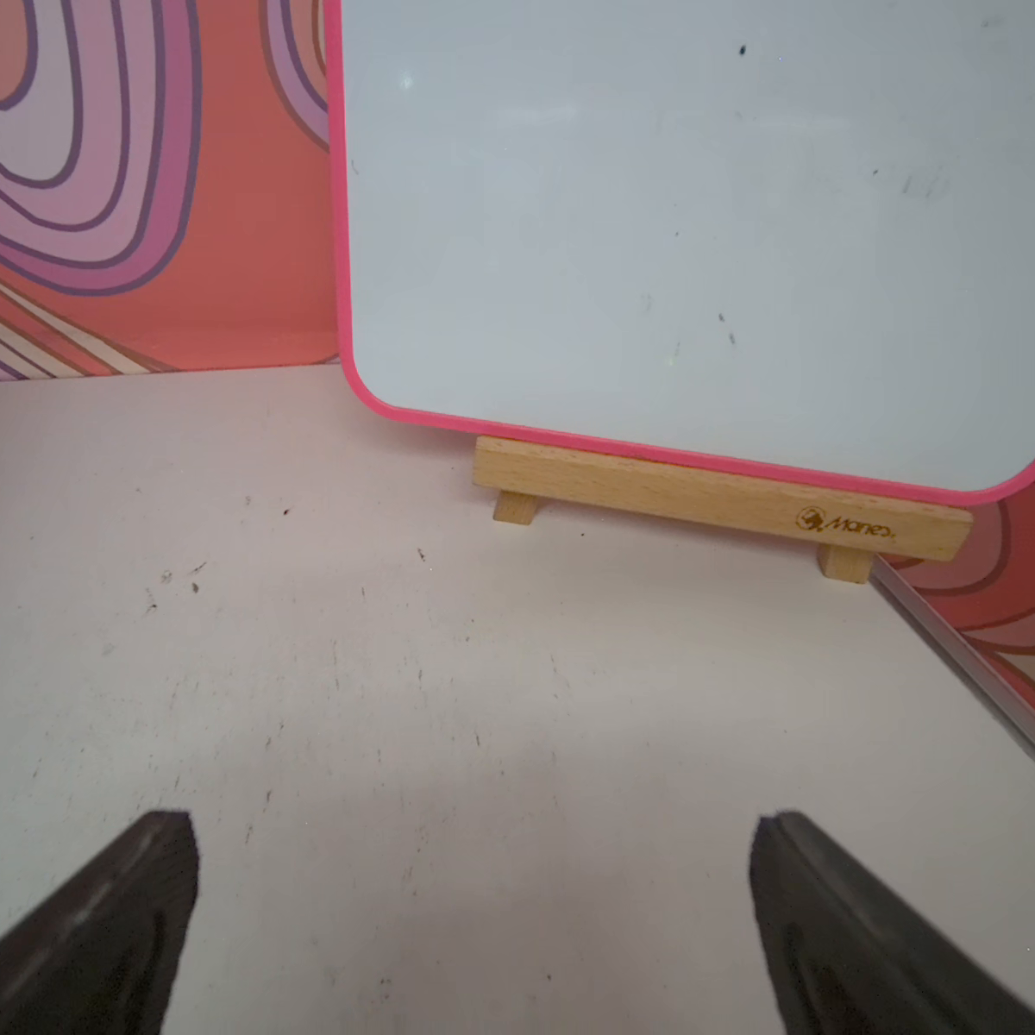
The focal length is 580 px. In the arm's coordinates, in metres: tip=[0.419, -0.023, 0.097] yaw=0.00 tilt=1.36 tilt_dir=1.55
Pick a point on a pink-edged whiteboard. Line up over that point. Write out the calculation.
Pink-edged whiteboard: at (779, 239)
Spot straight below the gripper: (468, 1012)
Gap right in the picture ≈ 0.097 m
Gap up in the picture ≈ 0.172 m
Picture right, in the arm's axes = (cos(yaw), sin(yaw)) = (cos(0.00), sin(0.00)) = (1.000, 0.000)
Picture up, in the arm's axes = (-sin(yaw), cos(yaw)) = (0.000, 1.000)
Move = gap right · picture right + gap up · picture up = 0.097 · (1.000, 0.000) + 0.172 · (0.000, 1.000) = (0.097, 0.172) m
Target = tip + move = (0.419, -0.023) + (0.097, 0.172) = (0.516, 0.149) m
Distance to move = √(0.097² + 0.172²) = 0.197 m
Already lined up (within 0.02 m)? 0.197 ≥ 0.02, so no
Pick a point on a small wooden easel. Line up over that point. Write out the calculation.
Small wooden easel: at (859, 526)
Spot straight below the gripper: (468, 1012)
Gap right in the picture ≈ 0.154 m
Gap up in the picture ≈ 0.142 m
Picture right, in the arm's axes = (cos(yaw), sin(yaw)) = (cos(0.00), sin(0.00)) = (1.000, 0.000)
Picture up, in the arm's axes = (-sin(yaw), cos(yaw)) = (0.000, 1.000)
Move = gap right · picture right + gap up · picture up = 0.154 · (1.000, 0.000) + 0.142 · (0.000, 1.000) = (0.154, 0.142) m
Target = tip + move = (0.419, -0.023) + (0.154, 0.142) = (0.573, 0.119) m
Distance to move = √(0.154² + 0.142²) = 0.209 m
Already lined up (within 0.02 m)? 0.209 ≥ 0.02, so no
